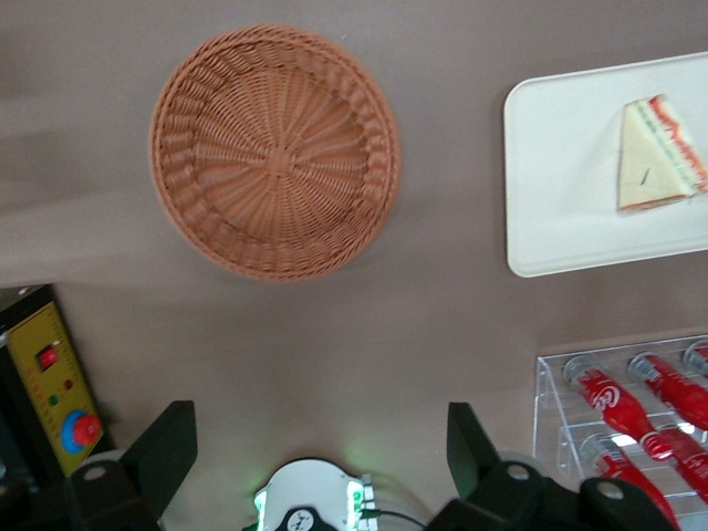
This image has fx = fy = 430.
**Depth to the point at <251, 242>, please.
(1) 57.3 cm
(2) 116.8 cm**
1

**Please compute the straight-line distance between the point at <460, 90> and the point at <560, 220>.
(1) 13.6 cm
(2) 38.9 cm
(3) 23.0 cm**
3

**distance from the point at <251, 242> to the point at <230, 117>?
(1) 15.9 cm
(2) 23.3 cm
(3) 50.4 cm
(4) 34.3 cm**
1

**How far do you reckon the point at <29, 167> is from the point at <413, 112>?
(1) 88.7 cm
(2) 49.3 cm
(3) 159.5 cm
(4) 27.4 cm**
2

